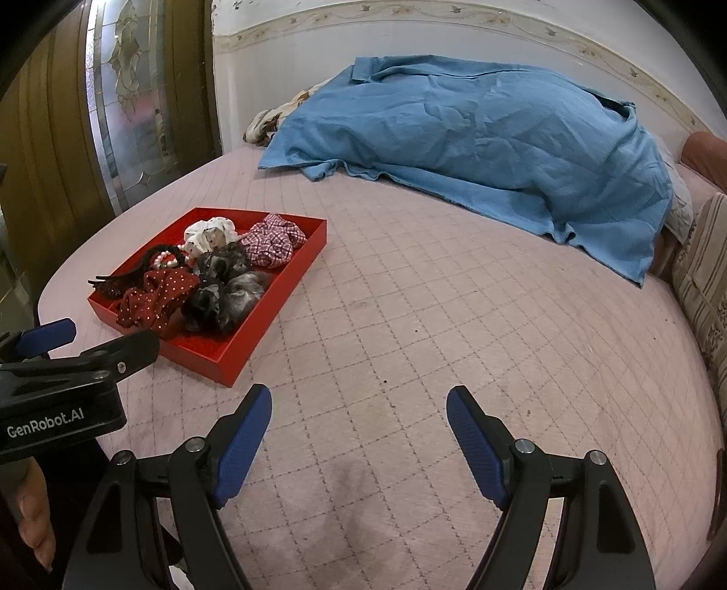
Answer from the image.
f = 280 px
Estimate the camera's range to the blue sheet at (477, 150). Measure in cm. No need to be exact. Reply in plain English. Roughly 45 centimetres.
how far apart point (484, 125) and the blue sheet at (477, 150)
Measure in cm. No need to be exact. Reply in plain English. 6 centimetres
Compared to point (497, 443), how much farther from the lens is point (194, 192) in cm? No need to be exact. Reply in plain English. I'd say 45 centimetres.
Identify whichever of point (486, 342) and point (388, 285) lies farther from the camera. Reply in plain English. Point (388, 285) is deeper.
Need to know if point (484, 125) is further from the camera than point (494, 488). yes
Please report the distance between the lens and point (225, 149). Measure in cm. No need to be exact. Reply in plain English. Point (225, 149) sits about 103 centimetres away.
